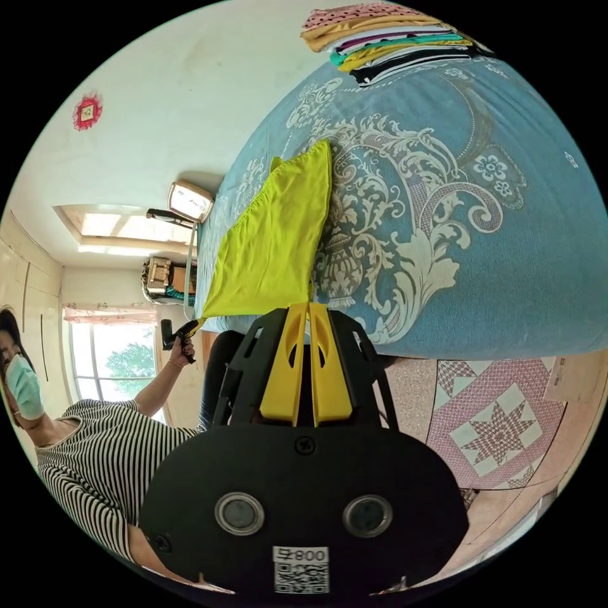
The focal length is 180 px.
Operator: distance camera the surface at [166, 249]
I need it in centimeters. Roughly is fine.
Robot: Approximately 255 centimeters.
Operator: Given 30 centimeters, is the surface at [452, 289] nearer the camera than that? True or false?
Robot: True.
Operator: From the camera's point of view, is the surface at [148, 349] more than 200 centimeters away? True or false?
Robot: True.
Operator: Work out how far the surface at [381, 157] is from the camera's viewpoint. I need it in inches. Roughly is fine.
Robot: Approximately 9 inches.
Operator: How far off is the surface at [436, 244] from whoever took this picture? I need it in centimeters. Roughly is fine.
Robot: Approximately 18 centimeters.
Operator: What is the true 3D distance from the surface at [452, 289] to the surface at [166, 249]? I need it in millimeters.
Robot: Approximately 3786 millimeters.
